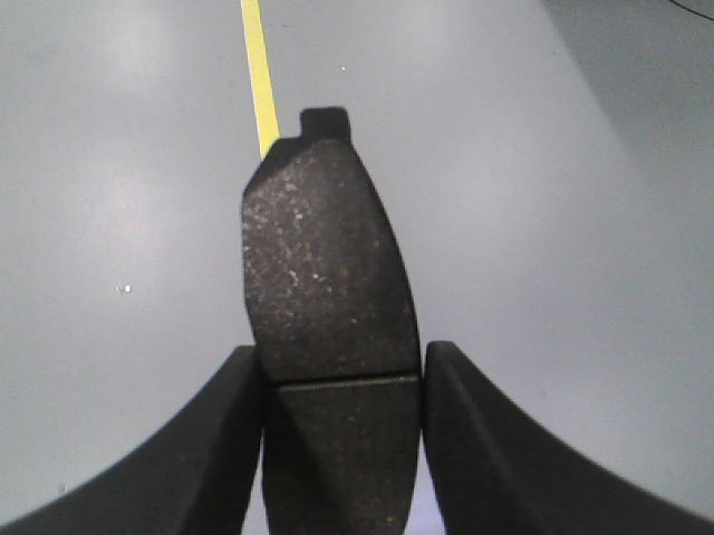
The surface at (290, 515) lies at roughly 3 inches from the camera.
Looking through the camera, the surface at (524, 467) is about 3 inches away.
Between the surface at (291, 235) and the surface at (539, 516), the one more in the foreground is the surface at (539, 516).
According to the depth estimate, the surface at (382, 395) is 3 inches from the camera.
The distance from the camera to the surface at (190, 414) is 3 inches.
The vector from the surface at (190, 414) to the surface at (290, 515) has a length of 1 inch.
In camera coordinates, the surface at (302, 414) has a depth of 3 inches.
